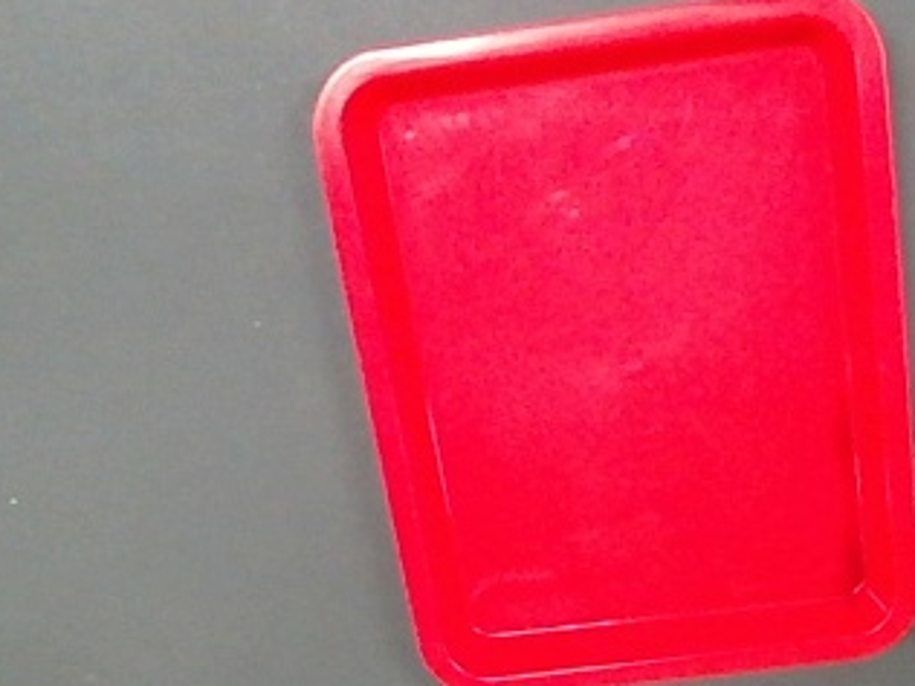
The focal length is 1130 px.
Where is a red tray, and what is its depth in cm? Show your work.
Position in the image: (618, 224)
Endpoints: (587, 18), (687, 676)
Apparent size = sqrt((687 - 587)**2 + (676 - 18)**2) = 666 px
Physical size ~ 33.5 cm
Depth = focal length * physical size / apparent size = 1130 * 33.5 / 666 = 56.8 cm
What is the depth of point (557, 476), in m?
0.594
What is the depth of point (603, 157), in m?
0.548
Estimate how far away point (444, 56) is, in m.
0.521
